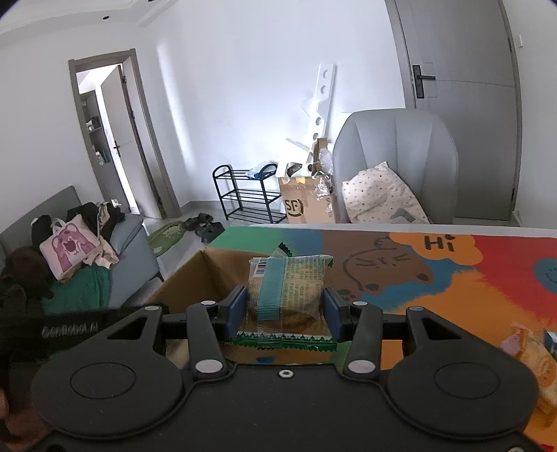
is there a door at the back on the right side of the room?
yes, there's a closed grey door back there.
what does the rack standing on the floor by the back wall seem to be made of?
it looks like it's made of black metal wire.
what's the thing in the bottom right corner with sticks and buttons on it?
it's a black game controller.
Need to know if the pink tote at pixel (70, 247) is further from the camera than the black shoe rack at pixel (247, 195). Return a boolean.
false
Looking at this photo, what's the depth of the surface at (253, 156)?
2.19 m
